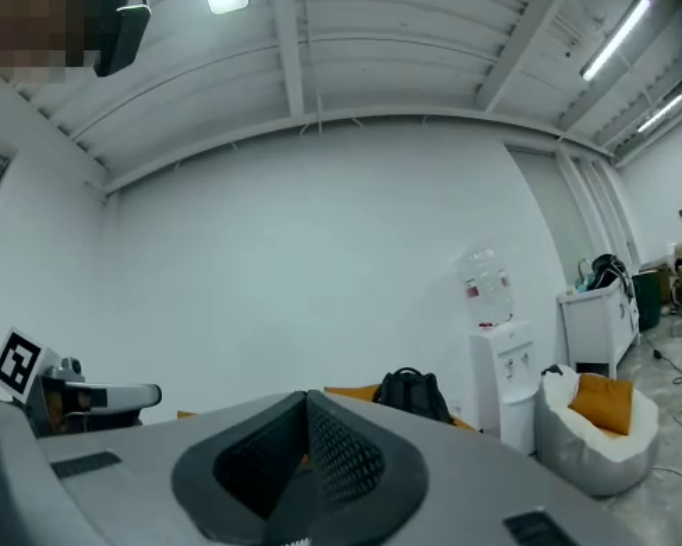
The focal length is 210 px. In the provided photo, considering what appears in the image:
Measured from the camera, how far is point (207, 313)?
122.9 centimetres

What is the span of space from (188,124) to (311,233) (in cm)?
143.1

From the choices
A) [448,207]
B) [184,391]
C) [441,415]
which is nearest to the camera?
[441,415]

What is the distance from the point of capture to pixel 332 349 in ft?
4.113

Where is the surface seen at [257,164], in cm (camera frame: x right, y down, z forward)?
(-66.6, -92.2, 156.9)

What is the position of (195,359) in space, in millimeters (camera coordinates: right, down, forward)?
(-973, 582, 1139)

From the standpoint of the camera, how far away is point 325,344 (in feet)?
4.130

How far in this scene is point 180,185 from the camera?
4.840 feet

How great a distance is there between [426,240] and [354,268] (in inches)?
22.58

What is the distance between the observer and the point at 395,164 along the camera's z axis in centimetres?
167.1

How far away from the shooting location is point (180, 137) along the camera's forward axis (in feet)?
4.405

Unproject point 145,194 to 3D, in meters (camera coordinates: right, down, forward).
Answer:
(-1.794, -0.796, 1.429)

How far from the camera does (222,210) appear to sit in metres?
1.438

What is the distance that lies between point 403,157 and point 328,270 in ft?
3.940

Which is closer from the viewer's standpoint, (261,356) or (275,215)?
(261,356)

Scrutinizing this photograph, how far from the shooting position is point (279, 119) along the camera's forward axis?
1.446 metres

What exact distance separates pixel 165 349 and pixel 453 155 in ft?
9.541

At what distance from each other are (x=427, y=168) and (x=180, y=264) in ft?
7.010

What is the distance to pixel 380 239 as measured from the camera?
147.4 cm

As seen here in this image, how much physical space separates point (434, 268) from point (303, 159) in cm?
130.9

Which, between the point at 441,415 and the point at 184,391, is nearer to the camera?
the point at 441,415

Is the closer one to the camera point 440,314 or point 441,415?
point 441,415

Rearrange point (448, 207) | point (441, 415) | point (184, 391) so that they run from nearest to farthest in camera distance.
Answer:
point (441, 415), point (184, 391), point (448, 207)
